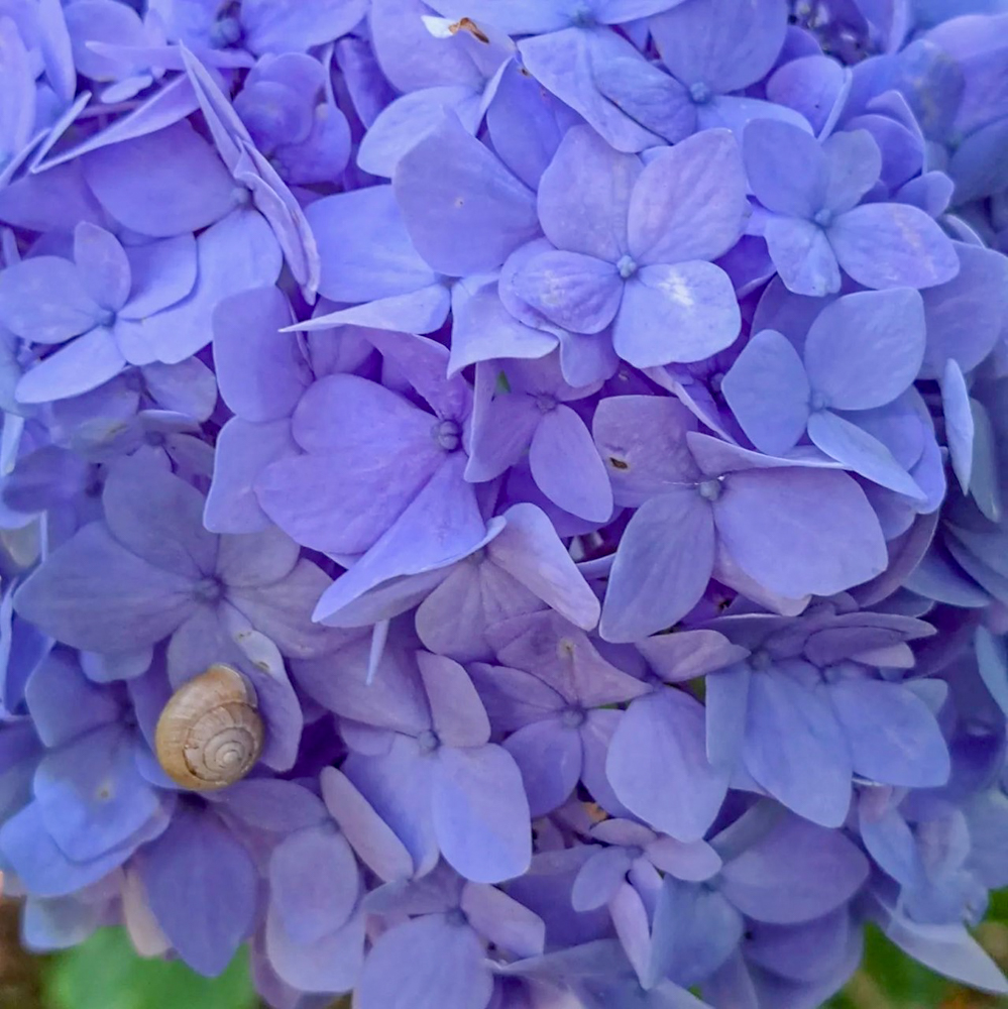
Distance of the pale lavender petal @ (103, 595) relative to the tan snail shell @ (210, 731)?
18 millimetres
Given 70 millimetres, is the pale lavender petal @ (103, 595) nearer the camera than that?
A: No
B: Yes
A
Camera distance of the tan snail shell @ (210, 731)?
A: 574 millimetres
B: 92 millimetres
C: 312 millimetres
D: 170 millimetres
D
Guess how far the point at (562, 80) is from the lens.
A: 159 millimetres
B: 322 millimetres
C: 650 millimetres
A
